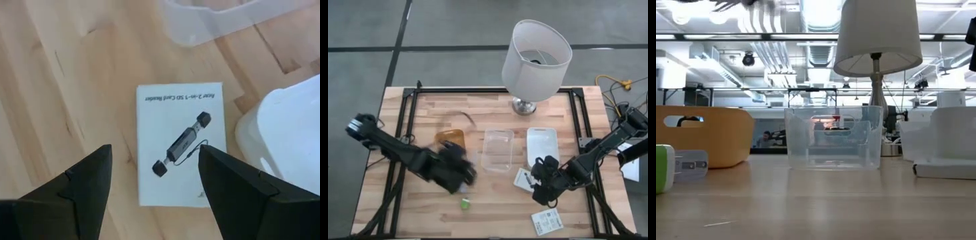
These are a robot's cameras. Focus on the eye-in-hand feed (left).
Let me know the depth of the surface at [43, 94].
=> Close to 23.8 cm.
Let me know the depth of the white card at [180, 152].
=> Close to 21.0 cm.
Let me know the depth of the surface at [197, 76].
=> Close to 23.4 cm.
